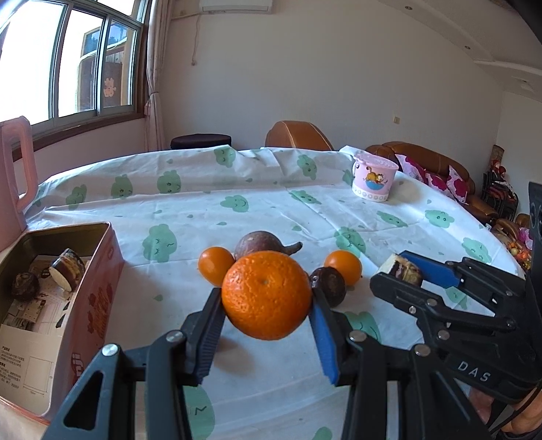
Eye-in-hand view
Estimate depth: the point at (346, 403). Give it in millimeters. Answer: 104
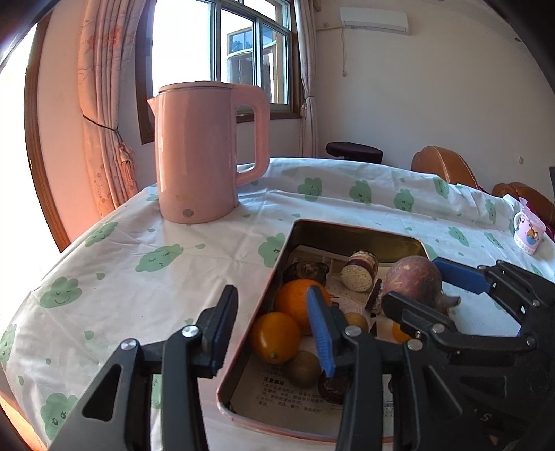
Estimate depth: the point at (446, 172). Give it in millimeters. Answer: 947
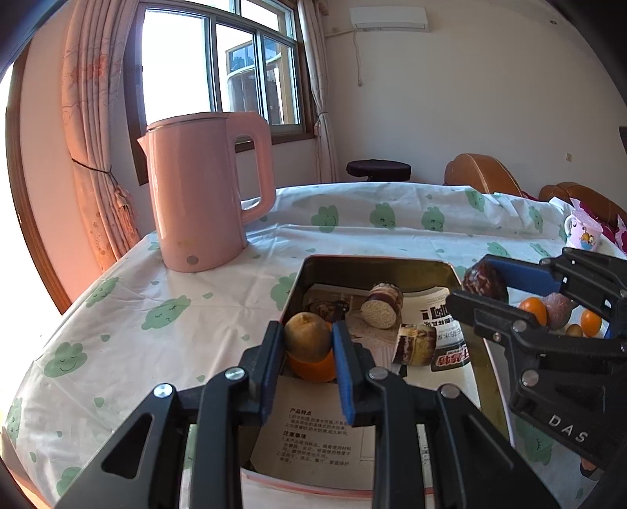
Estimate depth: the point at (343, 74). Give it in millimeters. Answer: 1864
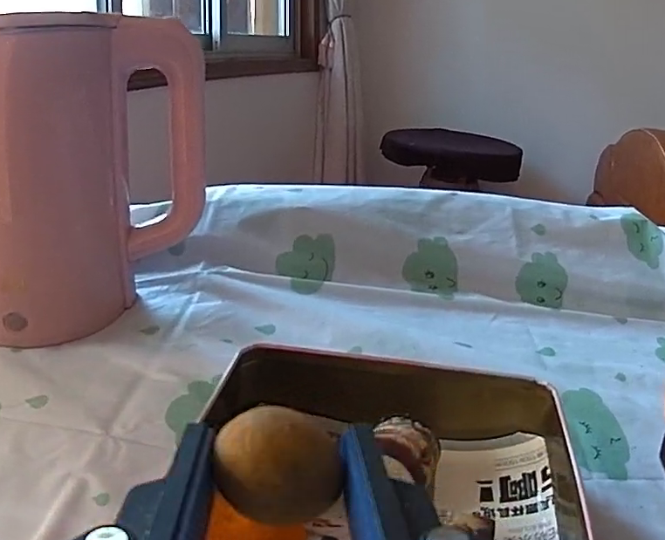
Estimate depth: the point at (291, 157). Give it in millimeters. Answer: 2214
